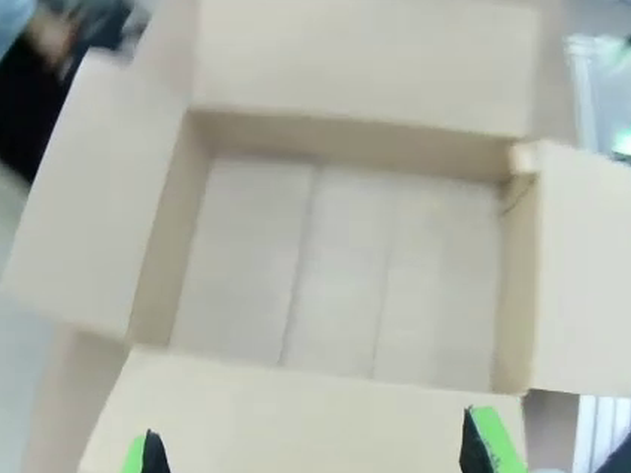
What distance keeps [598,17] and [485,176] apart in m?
1.790

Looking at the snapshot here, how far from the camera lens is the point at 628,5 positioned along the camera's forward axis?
1.879m

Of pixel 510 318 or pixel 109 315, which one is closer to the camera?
pixel 109 315

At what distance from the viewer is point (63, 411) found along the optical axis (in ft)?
1.740

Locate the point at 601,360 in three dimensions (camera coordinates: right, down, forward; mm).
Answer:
(258, 105, 428)

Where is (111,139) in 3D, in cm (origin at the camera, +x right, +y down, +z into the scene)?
(-18.3, -9.0, 45.9)

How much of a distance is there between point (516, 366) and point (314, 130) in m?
0.309

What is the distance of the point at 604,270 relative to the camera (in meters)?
0.457

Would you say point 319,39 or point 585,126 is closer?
point 319,39

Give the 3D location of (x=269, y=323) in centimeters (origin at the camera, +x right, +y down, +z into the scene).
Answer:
(-4.8, 8.9, 55.4)

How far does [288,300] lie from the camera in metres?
0.562

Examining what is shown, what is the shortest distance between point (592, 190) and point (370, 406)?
29.9 cm

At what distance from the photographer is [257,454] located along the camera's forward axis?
1.234 ft

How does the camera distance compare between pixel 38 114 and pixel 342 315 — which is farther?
pixel 38 114

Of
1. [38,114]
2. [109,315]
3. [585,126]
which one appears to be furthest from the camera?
[38,114]

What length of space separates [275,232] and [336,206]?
7.3cm

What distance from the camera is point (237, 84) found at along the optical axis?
0.532m

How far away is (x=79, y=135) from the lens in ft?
1.432

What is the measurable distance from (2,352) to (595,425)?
1590mm

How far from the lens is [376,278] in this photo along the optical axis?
56.8 cm

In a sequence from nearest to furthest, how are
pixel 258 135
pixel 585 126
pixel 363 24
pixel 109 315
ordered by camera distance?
pixel 109 315, pixel 363 24, pixel 258 135, pixel 585 126

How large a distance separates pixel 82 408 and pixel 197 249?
0.219 m

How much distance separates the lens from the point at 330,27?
0.503 m
